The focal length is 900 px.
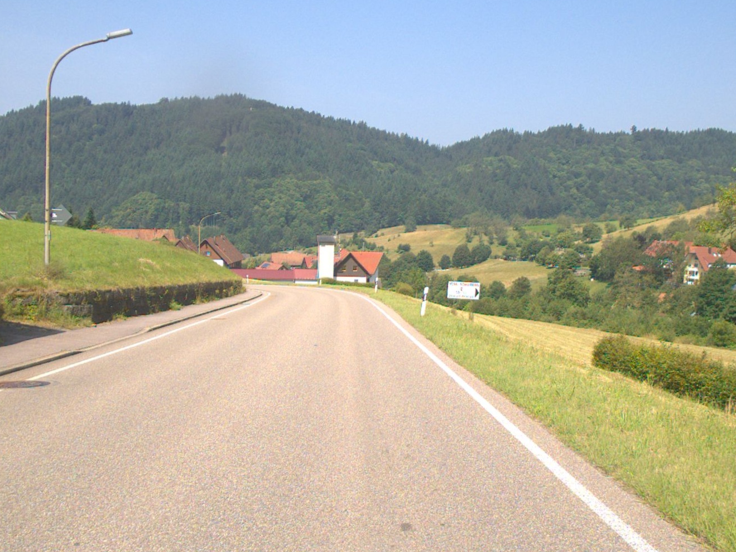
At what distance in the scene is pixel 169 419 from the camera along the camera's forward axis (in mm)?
9452

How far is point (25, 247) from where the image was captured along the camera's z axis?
3121cm

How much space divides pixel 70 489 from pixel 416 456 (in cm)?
281

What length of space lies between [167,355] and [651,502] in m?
11.9

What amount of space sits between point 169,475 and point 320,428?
231cm

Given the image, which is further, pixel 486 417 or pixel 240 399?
pixel 240 399

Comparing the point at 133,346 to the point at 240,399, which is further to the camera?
the point at 133,346

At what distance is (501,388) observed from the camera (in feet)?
39.5

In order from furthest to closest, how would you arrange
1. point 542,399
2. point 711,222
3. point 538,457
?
point 711,222 > point 542,399 > point 538,457

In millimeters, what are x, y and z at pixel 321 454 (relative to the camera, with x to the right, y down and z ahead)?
(-397, 1441, 7640)

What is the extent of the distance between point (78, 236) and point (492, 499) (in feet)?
116

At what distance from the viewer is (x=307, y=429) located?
348 inches

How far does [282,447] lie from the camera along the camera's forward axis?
8015mm

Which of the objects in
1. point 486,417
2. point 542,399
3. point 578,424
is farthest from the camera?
point 542,399

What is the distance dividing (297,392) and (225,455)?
3.96 metres

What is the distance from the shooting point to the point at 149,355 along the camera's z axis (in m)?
17.0

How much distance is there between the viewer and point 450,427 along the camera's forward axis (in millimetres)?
9055

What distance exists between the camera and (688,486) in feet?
20.2

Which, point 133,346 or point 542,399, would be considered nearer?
point 542,399

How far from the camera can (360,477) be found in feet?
22.2

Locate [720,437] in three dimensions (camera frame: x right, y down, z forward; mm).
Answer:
(3073, 1341, 7833)

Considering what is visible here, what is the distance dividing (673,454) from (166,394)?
637 cm

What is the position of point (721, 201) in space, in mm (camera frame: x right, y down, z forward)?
(7468, -1491, 18981)
